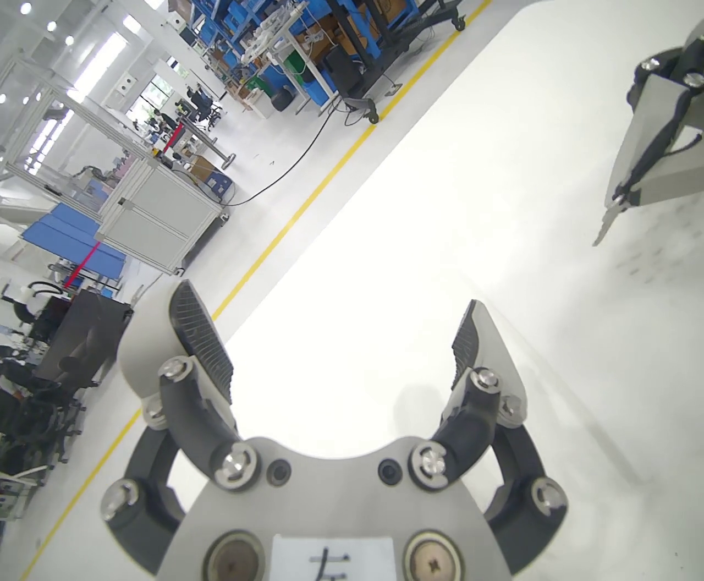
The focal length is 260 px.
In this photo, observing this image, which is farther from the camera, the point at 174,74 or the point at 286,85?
the point at 174,74

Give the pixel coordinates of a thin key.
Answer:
(606,228)

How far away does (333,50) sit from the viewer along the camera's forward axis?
1809mm

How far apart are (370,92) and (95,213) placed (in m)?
2.78

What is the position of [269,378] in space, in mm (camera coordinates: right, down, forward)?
(-99, 120, 356)

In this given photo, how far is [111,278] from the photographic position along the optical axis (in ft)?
17.35

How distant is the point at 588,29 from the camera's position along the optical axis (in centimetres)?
29.5

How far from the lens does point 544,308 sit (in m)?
0.21

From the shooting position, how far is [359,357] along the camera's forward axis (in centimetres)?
29.1

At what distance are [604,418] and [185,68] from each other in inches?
321.55

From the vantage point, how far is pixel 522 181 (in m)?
0.27

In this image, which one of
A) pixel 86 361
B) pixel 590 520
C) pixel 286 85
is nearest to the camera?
pixel 590 520

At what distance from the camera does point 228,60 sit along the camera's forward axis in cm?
528.1

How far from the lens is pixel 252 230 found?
236.7cm

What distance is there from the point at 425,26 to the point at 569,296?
2.70 meters

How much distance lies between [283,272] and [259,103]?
3778 millimetres

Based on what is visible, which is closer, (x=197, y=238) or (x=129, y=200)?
(x=129, y=200)

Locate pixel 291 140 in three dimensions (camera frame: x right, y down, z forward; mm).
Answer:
(-575, -1681, 2902)
